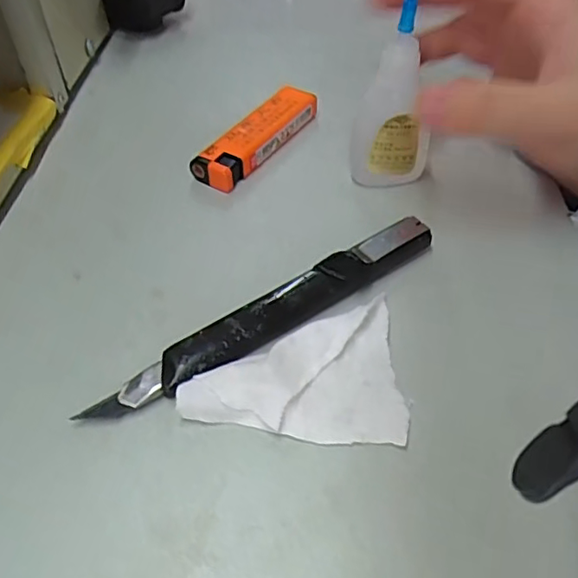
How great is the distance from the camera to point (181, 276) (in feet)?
0.764

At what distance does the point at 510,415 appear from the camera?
184 mm

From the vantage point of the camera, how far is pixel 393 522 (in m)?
0.165

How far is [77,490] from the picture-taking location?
0.172 metres

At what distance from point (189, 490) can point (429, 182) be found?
177mm

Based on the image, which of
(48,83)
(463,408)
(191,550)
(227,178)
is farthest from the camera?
(48,83)

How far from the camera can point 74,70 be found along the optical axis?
1.058ft

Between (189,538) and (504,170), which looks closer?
(189,538)

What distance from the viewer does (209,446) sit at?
0.596 ft

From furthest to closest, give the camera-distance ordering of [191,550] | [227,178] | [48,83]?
[48,83] > [227,178] > [191,550]

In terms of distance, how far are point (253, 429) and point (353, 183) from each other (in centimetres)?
13.2

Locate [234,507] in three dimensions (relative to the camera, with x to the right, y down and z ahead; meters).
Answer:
(-0.016, 0.065, 0.169)

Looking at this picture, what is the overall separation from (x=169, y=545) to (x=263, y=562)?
2.7 cm

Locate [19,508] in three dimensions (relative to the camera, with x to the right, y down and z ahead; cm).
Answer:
(-7.9, 6.5, 16.9)

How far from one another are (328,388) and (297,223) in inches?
3.46

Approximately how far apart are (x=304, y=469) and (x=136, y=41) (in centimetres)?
30.9

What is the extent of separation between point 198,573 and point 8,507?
0.061 m

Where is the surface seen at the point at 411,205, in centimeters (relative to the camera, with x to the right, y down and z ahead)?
(5.6, -3.8, 26.3)

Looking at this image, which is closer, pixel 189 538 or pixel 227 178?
pixel 189 538

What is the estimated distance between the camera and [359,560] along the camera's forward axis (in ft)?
0.520

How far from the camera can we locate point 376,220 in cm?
25.9

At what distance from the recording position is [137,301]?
22.4 cm

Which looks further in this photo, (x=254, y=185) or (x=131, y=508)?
(x=254, y=185)
